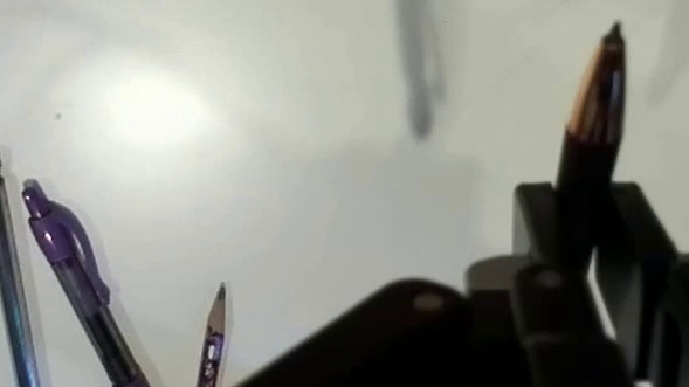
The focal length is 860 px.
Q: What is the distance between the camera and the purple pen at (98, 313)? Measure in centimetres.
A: I'd estimate 34.4 centimetres.
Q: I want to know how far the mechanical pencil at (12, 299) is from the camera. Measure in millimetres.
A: About 335 millimetres.
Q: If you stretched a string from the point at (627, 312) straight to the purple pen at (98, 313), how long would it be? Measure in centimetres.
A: Best guess: 24.8 centimetres.
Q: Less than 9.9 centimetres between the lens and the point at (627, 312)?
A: Nope.
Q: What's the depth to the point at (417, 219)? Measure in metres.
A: Roughly 0.365 metres.
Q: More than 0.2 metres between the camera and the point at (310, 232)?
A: Yep.
